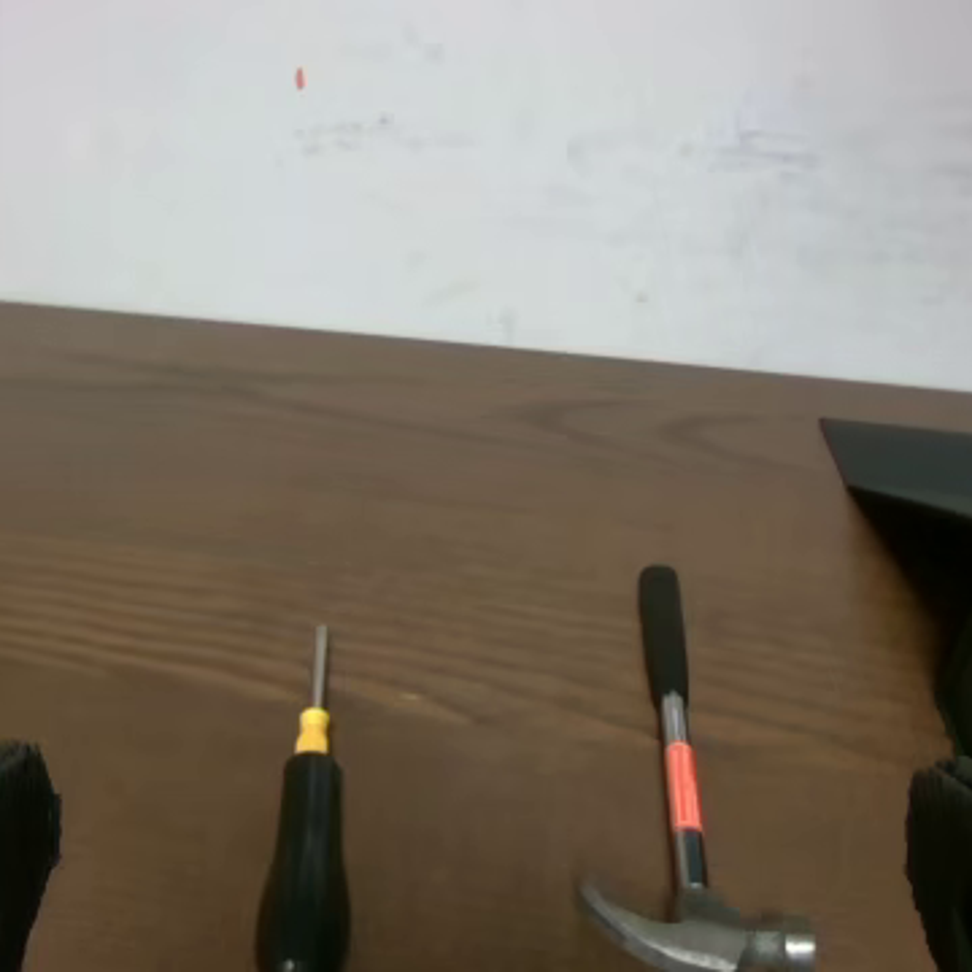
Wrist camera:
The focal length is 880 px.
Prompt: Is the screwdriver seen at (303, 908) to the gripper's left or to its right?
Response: Left, I think.

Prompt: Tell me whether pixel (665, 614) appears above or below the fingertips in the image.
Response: Pixel (665, 614) appears above the fingertips in the image.

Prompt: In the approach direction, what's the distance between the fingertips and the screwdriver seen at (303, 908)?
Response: 95 mm.

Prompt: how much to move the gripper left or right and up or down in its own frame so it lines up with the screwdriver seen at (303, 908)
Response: It's 50 mm left and 138 mm down in the gripper's frame.

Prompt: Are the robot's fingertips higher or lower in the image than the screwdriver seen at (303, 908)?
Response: The robot's fingertips are higher in the image.

